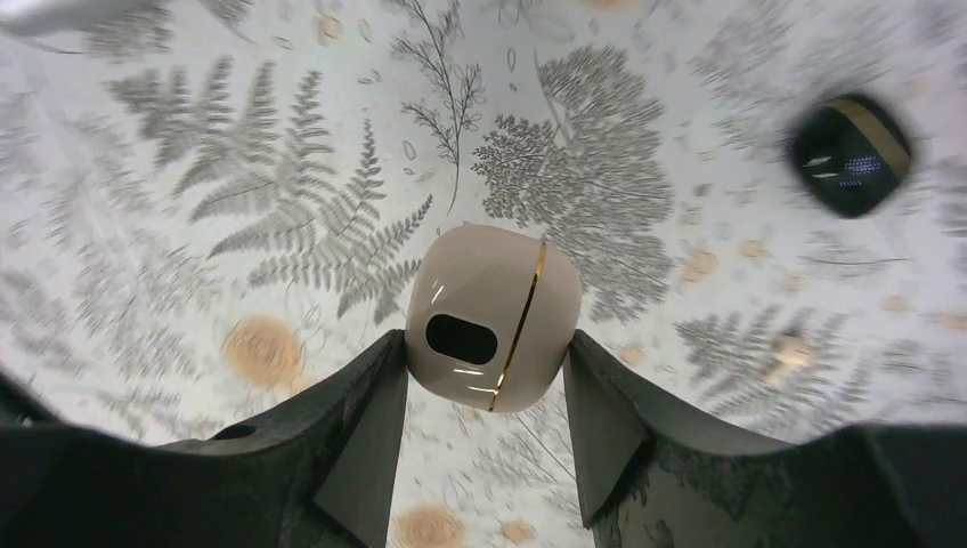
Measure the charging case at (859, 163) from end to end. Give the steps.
Actual size ~ 5.0 cm
Endpoints: (813, 110), (888, 197)
Size in the image = sqrt((888 - 813)**2 + (197 - 110)**2) = 115 px
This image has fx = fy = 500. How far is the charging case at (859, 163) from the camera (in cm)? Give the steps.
Distance = focal length * actual size / size in the image = 500 * 5.0 / 115 = 21.7 cm
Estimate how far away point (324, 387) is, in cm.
9.7
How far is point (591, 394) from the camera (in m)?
0.103
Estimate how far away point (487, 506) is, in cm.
29.3
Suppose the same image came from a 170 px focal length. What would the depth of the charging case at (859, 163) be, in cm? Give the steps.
Distance = focal length * actual size / size in the image = 170 * 5.0 / 115 = 7.4 cm
